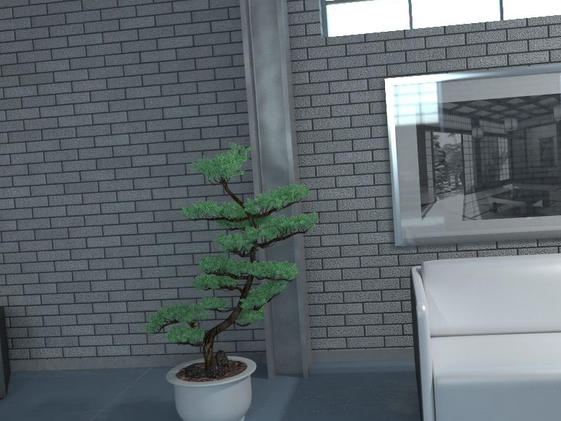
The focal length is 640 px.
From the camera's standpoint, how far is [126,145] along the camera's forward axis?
4138 millimetres

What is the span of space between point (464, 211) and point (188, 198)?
5.62ft

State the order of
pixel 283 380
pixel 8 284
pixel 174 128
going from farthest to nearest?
pixel 8 284 > pixel 174 128 > pixel 283 380

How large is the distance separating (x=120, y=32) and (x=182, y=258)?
1.48 m

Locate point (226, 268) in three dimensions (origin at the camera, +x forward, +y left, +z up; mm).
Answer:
(2939, 244, -267)

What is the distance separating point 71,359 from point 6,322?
0.52m

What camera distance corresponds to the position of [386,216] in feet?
12.7

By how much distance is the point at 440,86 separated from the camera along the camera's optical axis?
375cm

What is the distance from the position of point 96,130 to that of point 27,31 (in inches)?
30.6

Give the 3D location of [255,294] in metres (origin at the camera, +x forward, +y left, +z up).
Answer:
(2.96, 0.11, -0.39)

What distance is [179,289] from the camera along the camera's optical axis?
13.6 feet

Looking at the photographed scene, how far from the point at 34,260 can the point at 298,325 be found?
184cm

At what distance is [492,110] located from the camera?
3708 millimetres

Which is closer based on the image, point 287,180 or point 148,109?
point 287,180

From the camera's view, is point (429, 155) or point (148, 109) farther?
point (148, 109)

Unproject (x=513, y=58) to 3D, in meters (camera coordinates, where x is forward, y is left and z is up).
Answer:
(3.68, -1.36, 0.89)

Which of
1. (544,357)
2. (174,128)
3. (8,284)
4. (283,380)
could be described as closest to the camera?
(544,357)

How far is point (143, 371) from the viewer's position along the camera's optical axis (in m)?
4.14

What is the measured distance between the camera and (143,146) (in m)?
4.12

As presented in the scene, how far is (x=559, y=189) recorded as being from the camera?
368 cm

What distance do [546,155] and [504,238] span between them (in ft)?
1.78

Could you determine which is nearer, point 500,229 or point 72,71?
point 500,229

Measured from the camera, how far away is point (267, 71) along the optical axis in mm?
3723
